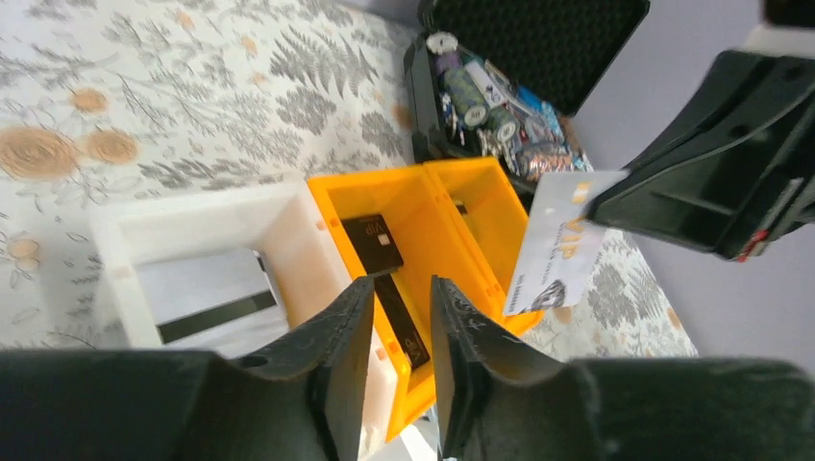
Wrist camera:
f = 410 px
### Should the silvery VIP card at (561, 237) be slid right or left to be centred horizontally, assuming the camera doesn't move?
left

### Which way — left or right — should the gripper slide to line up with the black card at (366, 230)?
left

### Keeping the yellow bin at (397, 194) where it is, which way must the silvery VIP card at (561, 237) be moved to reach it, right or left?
left

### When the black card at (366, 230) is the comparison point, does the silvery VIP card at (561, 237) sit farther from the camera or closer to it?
closer

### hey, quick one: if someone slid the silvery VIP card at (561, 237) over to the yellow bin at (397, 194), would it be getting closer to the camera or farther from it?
farther

